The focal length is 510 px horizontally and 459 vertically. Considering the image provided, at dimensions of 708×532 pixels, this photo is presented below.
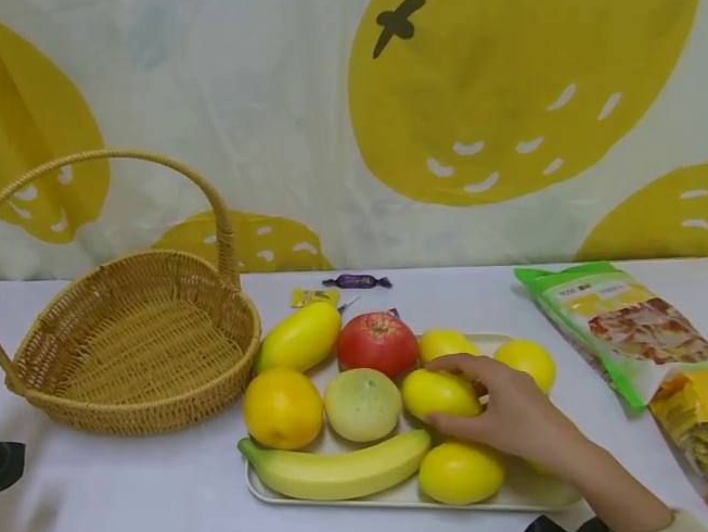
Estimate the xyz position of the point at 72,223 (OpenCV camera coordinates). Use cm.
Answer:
(-35.3, -6.3, 59.7)

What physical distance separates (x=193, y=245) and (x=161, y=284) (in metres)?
0.071

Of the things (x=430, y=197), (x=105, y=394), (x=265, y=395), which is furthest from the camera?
(x=430, y=197)

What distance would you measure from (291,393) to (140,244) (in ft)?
1.057

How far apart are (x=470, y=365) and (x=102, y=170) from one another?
1.484 feet

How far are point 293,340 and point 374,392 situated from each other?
0.112 meters

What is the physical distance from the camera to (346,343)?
530mm

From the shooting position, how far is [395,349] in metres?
0.519

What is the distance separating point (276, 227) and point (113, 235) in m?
0.213

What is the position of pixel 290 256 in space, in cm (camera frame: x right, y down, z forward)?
(-8.6, -1.5, 68.4)

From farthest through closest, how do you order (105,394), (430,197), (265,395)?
1. (430,197)
2. (105,394)
3. (265,395)

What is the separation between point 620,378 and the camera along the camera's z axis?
56.5 centimetres

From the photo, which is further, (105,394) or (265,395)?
(105,394)

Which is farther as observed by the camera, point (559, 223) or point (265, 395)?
point (559, 223)

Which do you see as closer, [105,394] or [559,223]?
[105,394]

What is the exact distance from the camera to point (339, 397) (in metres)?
0.466

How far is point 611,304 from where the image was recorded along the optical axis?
619 millimetres

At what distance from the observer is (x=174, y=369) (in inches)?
21.57

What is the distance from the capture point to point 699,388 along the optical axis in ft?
1.633

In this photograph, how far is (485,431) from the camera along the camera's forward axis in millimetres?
426

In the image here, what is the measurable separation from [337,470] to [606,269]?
0.441 m

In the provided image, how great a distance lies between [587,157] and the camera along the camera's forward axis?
0.652 m

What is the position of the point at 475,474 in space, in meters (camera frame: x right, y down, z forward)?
(0.102, 0.196, 0.442)
